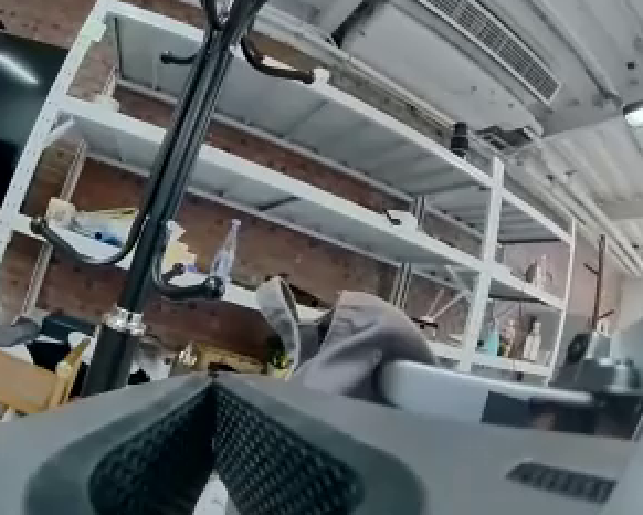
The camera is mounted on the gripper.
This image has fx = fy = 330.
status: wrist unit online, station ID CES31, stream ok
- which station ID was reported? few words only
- Station ID CES31
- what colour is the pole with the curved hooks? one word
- Black
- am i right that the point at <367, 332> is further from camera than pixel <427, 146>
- no
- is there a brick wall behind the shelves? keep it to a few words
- Yes, there is.
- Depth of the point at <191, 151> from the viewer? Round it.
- 14 inches
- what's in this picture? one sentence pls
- A tilted view over a dark gripper of a room with white metal shelves against a brick wall, a black stand with curved hooks and some grey fabric.
